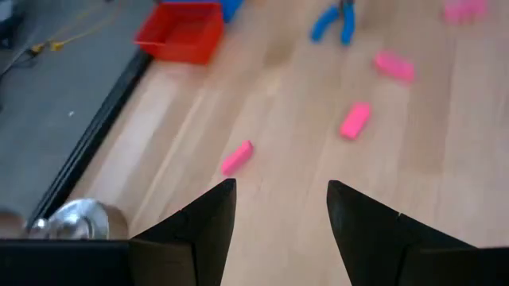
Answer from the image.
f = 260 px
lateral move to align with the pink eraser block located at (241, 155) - Left by 3.3 centimeters.
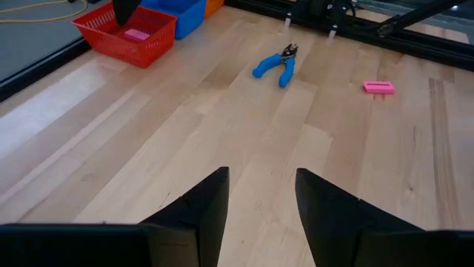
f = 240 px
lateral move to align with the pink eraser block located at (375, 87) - Right by 23.2 centimeters.
